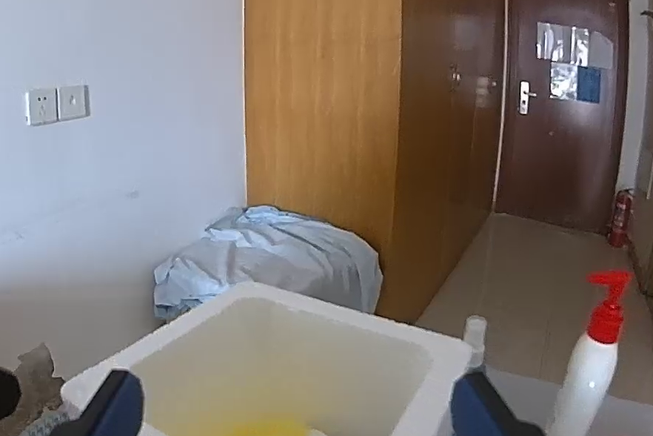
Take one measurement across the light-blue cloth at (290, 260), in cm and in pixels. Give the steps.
Real span ≈ 69.1 cm
Endpoints: (159, 265), (377, 257)
Span in the image = √((377 − 159)² + (265 − 257)²) = 218 px
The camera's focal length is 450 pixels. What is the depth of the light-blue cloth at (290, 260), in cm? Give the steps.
Depth = focal length × real span / span in the image = 450 × 69.1 / 218 = 142.6 cm
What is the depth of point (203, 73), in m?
1.38
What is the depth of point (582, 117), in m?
2.96
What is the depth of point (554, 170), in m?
3.23
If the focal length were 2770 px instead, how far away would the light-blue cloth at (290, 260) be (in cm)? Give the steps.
Depth = focal length × real span / span in the image = 2770 × 69.1 / 218 = 878.0 cm
